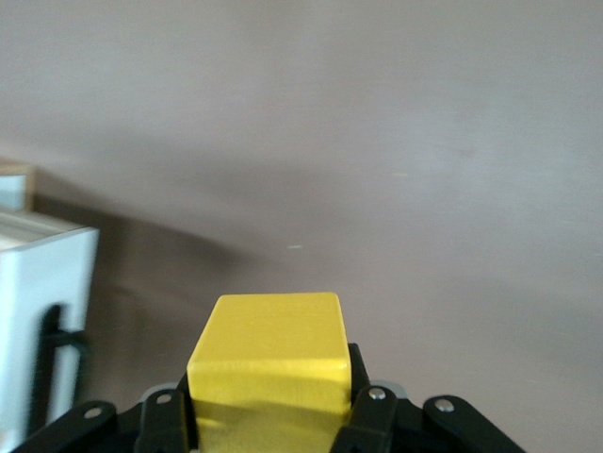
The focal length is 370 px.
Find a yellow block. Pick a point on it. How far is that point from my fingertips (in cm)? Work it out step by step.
Where the fingertips would meet: at (279, 360), depth ≈ 16.4 cm
Yellow block: at (268, 370), depth ≈ 11.0 cm
Forward = object depth - fingertip depth = 11.0 - 16.4 = -5.4 cm
Right of the fingertips ≈ 0.0 cm
Down from the fingertips ≈ -1.7 cm
Distance = √(forward² + right² + down²) = √((-5.4)² + 0.0² + (-1.7)²) = 5.7 cm
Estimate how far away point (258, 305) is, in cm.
14.9
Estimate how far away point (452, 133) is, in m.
0.367
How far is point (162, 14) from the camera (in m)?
0.385
